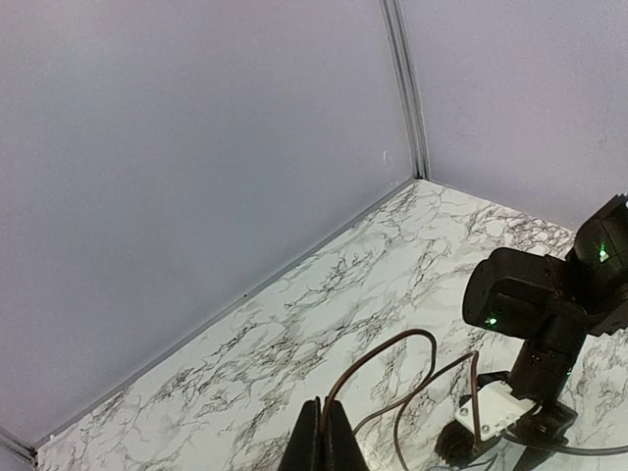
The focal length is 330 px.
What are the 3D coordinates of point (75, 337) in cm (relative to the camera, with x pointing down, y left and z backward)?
(17.0, 43.9, -46.5)

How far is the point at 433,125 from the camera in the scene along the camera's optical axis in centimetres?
73.4

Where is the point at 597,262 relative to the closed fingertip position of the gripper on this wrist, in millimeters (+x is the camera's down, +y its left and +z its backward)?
(-38, -205, -93)

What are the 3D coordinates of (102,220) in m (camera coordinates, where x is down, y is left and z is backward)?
(-0.034, 0.343, -0.445)

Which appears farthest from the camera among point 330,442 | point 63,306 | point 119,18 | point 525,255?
point 63,306

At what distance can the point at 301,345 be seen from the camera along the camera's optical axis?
0.509 meters

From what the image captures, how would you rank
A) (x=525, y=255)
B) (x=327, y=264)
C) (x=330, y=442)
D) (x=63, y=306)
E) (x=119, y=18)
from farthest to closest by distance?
(x=327, y=264)
(x=63, y=306)
(x=119, y=18)
(x=525, y=255)
(x=330, y=442)

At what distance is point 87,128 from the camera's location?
0.385m

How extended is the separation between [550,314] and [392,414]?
9.75 inches

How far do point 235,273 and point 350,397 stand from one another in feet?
1.093

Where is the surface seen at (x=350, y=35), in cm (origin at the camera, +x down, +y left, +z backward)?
(-42.1, -6.3, -58.6)

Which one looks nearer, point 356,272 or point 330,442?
point 330,442

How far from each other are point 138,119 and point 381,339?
497mm

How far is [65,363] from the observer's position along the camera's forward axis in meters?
0.463

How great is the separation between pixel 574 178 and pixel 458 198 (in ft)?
0.870

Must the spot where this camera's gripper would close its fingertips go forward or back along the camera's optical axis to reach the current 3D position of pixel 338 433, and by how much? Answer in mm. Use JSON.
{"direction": "back", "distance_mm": 21}

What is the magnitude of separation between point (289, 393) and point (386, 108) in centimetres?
62.0

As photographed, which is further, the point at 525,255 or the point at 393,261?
the point at 393,261

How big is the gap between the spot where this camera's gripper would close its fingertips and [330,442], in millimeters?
25

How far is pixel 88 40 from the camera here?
0.335 m

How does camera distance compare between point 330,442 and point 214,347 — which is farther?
point 214,347

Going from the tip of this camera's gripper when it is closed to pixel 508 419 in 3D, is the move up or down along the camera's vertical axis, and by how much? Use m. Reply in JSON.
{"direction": "down", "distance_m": 0.091}

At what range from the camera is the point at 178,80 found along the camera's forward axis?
441mm

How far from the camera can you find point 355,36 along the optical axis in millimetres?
593

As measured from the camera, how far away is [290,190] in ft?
2.101

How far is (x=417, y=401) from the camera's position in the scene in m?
0.382

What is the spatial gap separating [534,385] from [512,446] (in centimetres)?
13.7
